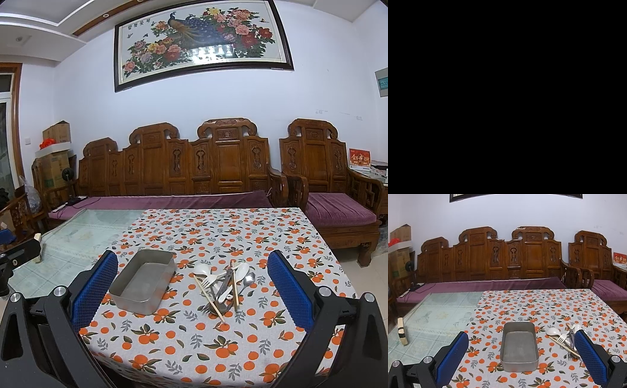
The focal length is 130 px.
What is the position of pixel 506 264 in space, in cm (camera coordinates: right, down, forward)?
(-1.6, -31.9, 156.8)

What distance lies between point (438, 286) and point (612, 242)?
97.06 inches

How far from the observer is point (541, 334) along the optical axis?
517 millimetres

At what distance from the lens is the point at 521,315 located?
65.9 centimetres

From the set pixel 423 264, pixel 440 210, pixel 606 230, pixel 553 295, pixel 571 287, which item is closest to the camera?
pixel 553 295

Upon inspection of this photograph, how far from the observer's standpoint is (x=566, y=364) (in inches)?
13.98

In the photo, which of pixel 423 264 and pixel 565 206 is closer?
pixel 565 206

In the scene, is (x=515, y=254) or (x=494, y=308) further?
(x=515, y=254)

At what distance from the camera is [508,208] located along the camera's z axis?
1404mm

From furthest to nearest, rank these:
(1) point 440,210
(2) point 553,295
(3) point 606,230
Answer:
(1) point 440,210, (3) point 606,230, (2) point 553,295

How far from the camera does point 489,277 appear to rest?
160.6 centimetres

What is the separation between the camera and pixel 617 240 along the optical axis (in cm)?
130.4

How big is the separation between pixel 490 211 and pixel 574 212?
42.67 inches

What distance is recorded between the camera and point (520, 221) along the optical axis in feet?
4.78

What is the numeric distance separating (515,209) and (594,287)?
1294 millimetres

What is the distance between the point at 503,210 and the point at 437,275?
125.1cm

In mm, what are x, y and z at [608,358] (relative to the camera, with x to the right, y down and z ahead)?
(67, 46, 60)

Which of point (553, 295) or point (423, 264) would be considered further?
point (423, 264)

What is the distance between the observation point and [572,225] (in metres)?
1.39

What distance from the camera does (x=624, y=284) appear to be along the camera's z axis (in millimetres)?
1115

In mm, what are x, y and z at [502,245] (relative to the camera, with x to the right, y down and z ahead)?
(-70, -552, 1542)

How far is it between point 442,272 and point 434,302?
3.068 feet

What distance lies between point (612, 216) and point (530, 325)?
2.01 metres
